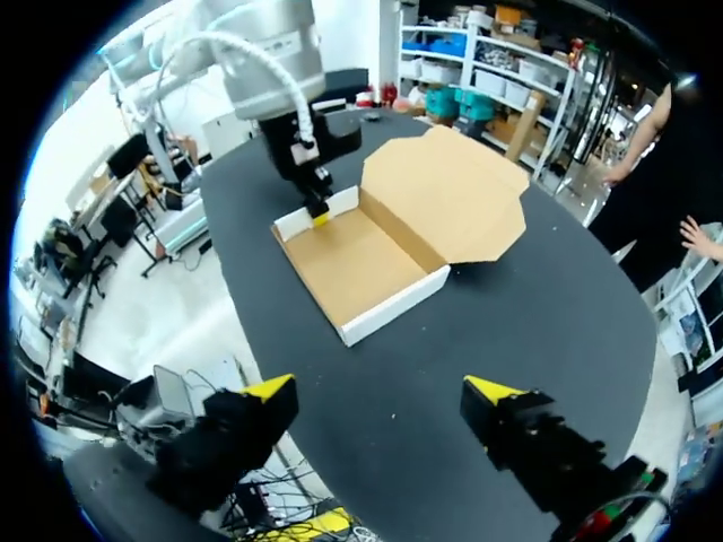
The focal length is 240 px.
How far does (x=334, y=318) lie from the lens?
270mm

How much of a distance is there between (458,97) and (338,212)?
251.4 centimetres

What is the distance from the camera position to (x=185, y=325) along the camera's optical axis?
3.366ft

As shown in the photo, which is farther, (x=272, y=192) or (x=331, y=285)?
(x=272, y=192)

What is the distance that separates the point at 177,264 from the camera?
1.269 meters

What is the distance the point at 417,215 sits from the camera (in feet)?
0.961

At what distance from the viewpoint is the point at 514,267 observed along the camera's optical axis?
1.054 ft

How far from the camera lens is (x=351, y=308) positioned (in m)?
0.278

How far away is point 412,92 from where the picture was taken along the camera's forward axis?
2407 millimetres

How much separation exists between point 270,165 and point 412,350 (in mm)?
521

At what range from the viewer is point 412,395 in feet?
0.747

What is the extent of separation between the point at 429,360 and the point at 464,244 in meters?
0.138

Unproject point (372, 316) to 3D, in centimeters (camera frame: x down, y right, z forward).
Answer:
(2.6, -0.6, 23.3)

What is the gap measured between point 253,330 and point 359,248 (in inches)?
7.05

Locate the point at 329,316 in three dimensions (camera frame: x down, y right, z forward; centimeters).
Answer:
(3.0, -5.6, 26.5)

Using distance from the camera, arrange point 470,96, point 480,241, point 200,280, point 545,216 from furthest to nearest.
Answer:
point 470,96, point 200,280, point 545,216, point 480,241

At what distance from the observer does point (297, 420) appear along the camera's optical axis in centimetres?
21.0

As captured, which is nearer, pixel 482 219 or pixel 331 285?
pixel 482 219

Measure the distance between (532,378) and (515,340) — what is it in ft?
0.183

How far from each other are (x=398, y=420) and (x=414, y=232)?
8.79 inches

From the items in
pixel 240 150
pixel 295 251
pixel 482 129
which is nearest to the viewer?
pixel 295 251

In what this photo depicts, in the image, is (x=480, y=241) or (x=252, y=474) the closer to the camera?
(x=480, y=241)

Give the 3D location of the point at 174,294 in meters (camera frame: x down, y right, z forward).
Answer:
(0.025, -1.358, 1.140)
